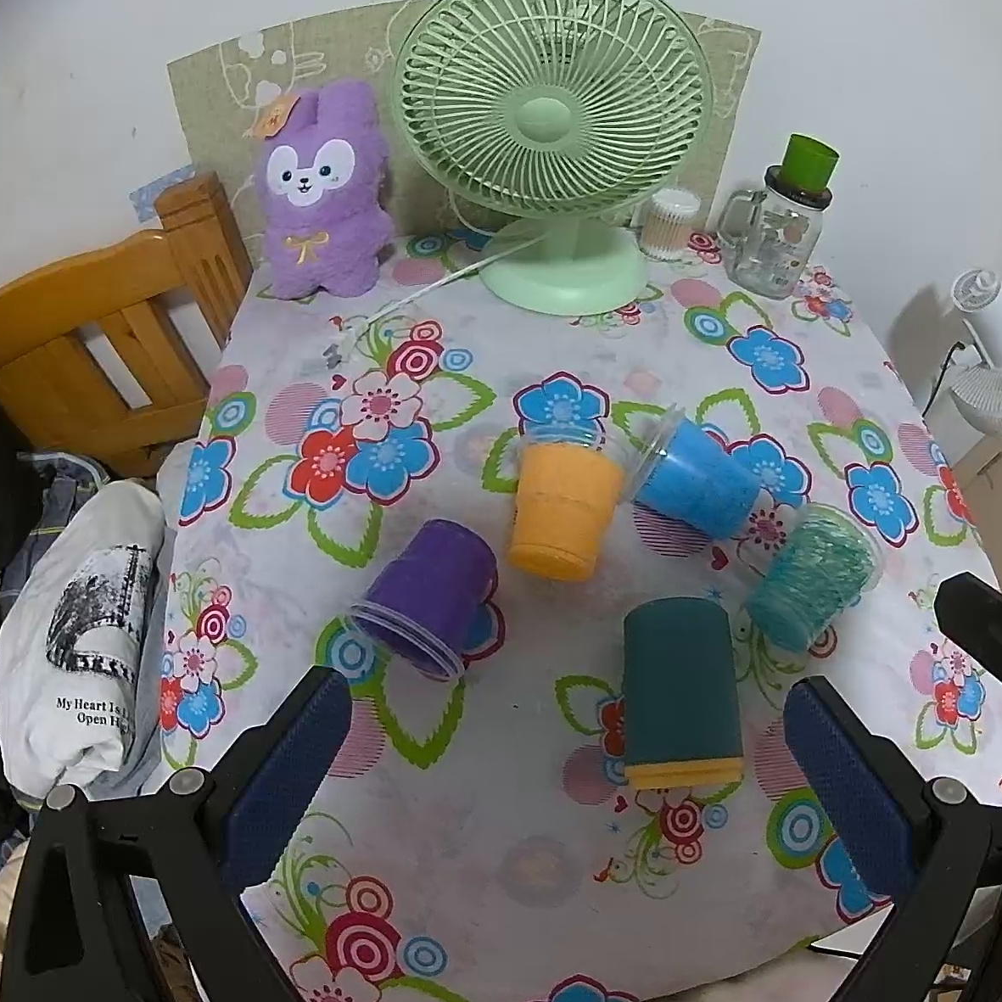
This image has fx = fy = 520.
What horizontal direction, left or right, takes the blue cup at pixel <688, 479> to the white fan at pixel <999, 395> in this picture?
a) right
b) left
a)
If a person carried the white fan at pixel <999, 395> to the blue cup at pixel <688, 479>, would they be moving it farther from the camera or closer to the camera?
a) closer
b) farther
a)
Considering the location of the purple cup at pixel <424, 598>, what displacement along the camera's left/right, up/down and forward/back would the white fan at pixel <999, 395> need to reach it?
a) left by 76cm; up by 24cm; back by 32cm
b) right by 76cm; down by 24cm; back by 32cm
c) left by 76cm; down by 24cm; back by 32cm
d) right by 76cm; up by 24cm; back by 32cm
c)
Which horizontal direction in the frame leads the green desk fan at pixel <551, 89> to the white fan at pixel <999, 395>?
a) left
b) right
b)
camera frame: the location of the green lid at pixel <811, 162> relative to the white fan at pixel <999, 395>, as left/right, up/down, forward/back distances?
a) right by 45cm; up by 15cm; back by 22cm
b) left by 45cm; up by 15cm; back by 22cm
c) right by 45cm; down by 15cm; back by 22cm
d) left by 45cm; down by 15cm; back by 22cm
b)
